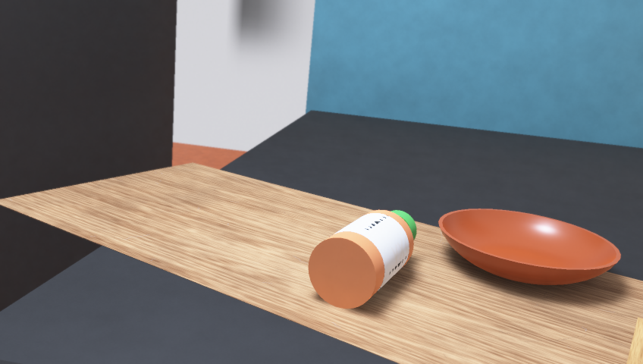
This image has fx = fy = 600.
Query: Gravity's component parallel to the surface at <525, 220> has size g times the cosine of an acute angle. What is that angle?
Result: 33 deg
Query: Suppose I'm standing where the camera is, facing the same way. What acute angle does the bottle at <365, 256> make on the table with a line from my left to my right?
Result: 64 deg
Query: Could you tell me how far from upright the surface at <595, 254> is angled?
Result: 44 deg
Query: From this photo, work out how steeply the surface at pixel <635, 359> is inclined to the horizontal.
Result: 0 deg
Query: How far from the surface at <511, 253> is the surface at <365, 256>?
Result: 185mm
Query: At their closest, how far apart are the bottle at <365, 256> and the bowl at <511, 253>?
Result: 19mm
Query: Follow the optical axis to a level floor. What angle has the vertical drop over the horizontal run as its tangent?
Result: 14 deg
